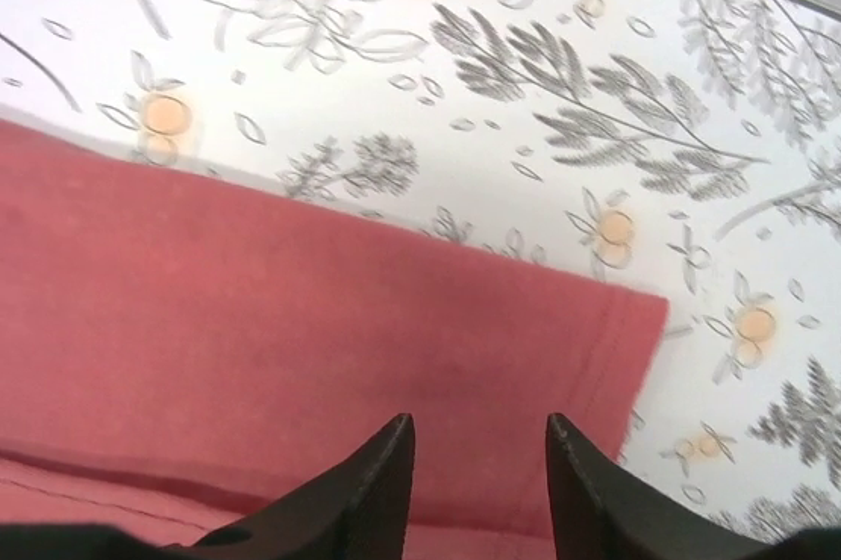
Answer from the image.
From the tips of the fingers, how far forward along the approach axis is the pink cloth at (208, 336)? Reply in plain English.
Answer:
To be level with the pink cloth at (208, 336), the gripper must still advance 3.7 cm.
How far apart sideways are the gripper tips and the pink cloth at (208, 336), and in what direction? Reply in plain English.
Answer:
Centering the tool tip on the pink cloth at (208, 336) calls for a sideways translation of 8.2 cm left.
